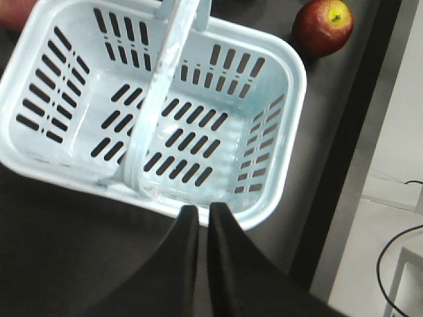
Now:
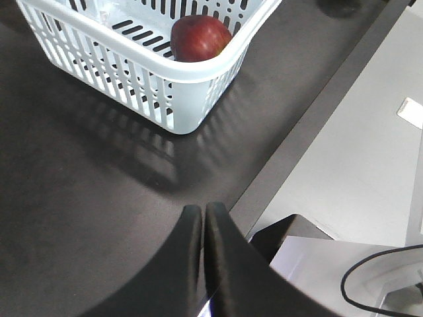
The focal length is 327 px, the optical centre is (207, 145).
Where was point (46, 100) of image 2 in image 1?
[92, 212]
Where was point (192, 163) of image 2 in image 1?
hidden
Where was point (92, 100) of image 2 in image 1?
hidden
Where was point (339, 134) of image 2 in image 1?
hidden
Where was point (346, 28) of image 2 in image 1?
hidden
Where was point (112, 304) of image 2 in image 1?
on the gripper
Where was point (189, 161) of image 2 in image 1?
hidden
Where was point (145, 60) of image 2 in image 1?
hidden
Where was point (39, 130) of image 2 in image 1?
[101, 246]
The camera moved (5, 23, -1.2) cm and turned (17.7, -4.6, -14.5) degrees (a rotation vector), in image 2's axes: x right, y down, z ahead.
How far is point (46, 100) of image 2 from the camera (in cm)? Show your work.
In image 1: (92, 212)
Lens distortion: small
Corrected for the turn = (92, 212) rotated by (-17.7, 4.6, 14.5) degrees = (83, 291)
Disparity in y = 291 − 100 = 191 px
Pixels from centre = 291 − 145 = 146 px
Depth = (focal length × move down − pixels from centre × move ahead) ÷ disparity = (327 × 23 − 146 × (-1.2)) ÷ 191 = (7521 − (-175.2)) ÷ 191 = 7696.2 ÷ 191 = 40.3 cm
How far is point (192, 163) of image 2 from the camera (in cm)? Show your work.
In image 1: hidden, so can't triangulate
Depth by eye ≈ 38.0 cm
